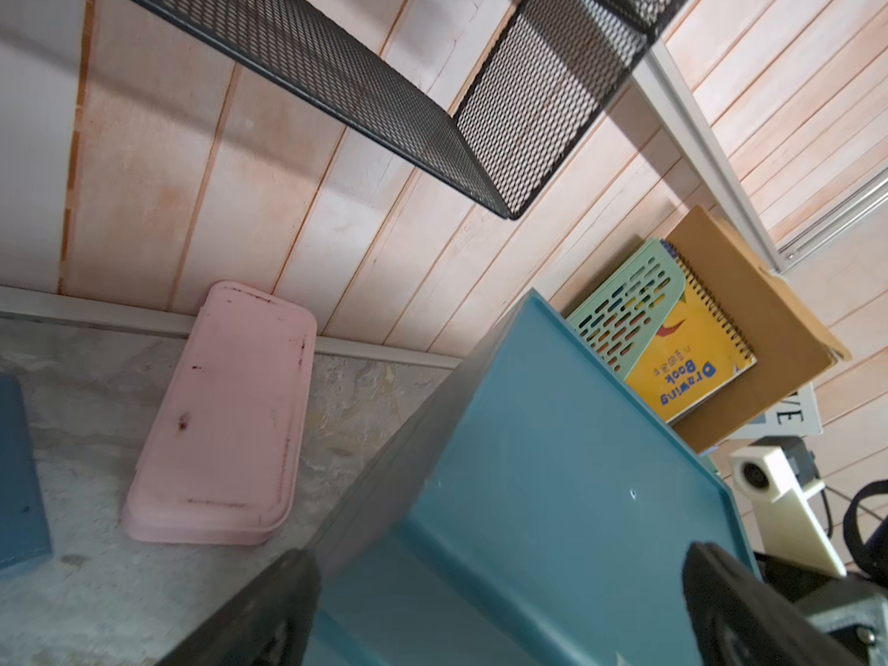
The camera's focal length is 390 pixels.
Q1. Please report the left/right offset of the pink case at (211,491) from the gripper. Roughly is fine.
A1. left 18 cm

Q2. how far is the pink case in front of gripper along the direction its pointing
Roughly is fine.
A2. 12 cm

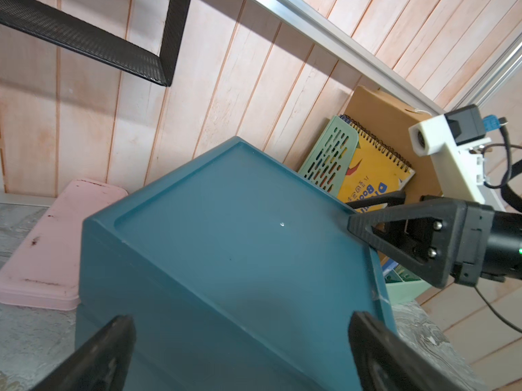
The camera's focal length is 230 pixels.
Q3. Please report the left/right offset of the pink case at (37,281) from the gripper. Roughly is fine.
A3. left 23 cm

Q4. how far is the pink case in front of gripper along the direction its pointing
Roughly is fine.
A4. 12 cm

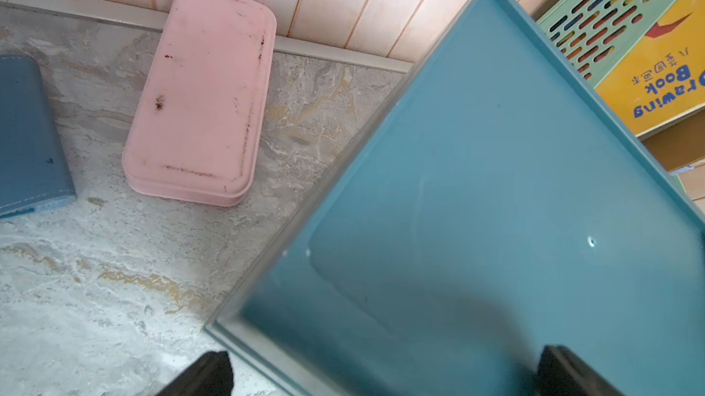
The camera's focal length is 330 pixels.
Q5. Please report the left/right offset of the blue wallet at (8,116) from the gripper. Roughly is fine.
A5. left 25 cm

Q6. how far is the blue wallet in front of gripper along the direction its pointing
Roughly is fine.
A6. 15 cm

